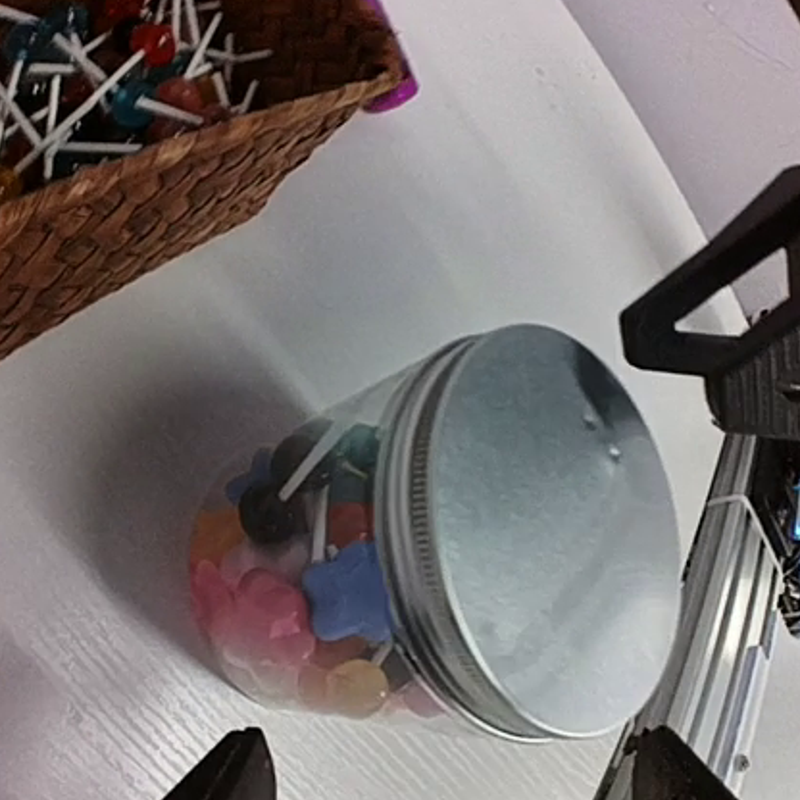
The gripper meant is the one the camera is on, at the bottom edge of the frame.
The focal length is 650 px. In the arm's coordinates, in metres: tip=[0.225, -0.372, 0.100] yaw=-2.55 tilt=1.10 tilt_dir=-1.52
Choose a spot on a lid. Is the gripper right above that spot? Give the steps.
Lid: pixel (529, 535)
Spot straight below the gripper: (200, 730)
Error right in the picture ≈ 0.010 m
Error up in the picture ≈ 0.038 m
Picture right, in the arm's axes = (cos(yaw), sin(yaw)) = (cos(-2.55), sin(-2.55)) = (-0.830, -0.558)
Picture up, in the arm's axes = (-sin(yaw), cos(yaw)) = (0.558, -0.830)
Move = error right × picture right + error up × picture up = 0.010 × (-0.830, -0.558) + 0.038 × (0.558, -0.830) = (0.013, -0.037) m
Goal = tip + move = (0.225, -0.372) + (0.013, -0.037) = (0.238, -0.409) m
Distance to move = √(0.013² + (-0.037)²) = 0.039 m
Lined up (within 0.02 m)? 0.039 ≥ 0.02, so no
